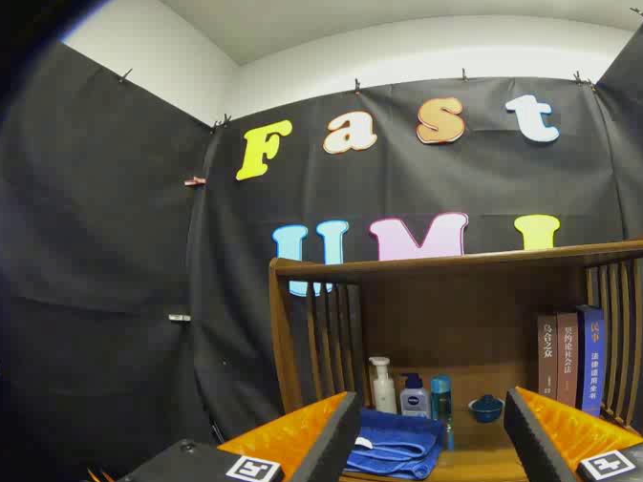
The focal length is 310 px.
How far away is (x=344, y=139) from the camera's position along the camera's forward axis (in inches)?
55.86

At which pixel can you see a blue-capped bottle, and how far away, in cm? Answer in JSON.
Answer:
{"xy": [415, 396], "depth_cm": 54.5}

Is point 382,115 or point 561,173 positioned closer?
point 561,173

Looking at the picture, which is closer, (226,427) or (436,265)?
(436,265)

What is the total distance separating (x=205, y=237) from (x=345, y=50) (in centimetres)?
186.1

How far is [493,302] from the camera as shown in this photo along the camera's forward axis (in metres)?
0.606

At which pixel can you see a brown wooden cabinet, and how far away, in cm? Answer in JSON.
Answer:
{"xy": [470, 357], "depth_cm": 60.2}

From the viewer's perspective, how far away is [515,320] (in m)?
0.572

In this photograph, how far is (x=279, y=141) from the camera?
5.025 feet

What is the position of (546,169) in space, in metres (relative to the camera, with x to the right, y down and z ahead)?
(0.881, -0.366, 1.001)

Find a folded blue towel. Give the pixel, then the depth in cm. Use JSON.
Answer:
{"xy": [394, 450], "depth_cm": 36.9}

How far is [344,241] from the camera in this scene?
3.980 ft

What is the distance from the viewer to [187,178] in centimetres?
140.0

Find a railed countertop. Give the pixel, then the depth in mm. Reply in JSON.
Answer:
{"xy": [482, 459], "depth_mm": 333}

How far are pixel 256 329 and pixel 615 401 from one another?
1215mm

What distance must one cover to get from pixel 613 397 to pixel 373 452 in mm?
467

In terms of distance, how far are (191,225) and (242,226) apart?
0.257 m

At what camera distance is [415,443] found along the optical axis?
36.4cm

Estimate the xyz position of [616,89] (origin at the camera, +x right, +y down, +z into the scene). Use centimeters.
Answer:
(131.1, -95.2, 83.5)

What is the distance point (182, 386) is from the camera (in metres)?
1.101

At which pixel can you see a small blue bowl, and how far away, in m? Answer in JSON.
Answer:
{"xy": [487, 407], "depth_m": 0.463}

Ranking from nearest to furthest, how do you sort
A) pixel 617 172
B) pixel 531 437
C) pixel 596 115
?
pixel 531 437, pixel 617 172, pixel 596 115
